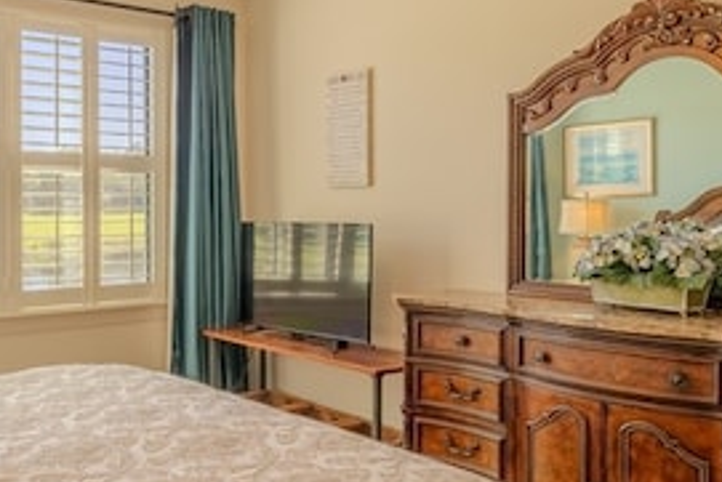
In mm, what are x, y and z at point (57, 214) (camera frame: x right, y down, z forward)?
(-1568, -136, 3782)

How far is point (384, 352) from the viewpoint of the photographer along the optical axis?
3.66 metres

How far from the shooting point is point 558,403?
2754 millimetres

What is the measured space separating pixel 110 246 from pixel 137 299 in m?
0.33

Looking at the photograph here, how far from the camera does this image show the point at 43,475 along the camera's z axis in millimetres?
1593

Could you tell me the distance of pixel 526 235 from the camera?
3.32m

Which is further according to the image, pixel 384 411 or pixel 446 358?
pixel 384 411

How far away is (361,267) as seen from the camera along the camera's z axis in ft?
12.0

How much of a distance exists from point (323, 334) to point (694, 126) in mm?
1749

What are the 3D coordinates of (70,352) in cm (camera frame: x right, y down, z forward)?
(-151, 58, 384)

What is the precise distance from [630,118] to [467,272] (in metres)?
0.95

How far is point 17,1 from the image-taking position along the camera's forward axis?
3534 mm

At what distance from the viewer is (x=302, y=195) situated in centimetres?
436

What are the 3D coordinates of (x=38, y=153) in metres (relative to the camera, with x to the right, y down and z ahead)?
(-1.63, -0.44, 3.68)

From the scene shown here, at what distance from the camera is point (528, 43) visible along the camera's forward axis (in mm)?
3380

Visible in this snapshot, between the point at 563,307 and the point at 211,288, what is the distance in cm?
190

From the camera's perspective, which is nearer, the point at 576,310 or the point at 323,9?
the point at 576,310

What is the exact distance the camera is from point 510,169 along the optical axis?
3359mm

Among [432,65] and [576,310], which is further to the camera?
[432,65]

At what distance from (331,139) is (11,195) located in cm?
167

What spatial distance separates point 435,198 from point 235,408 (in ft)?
6.03
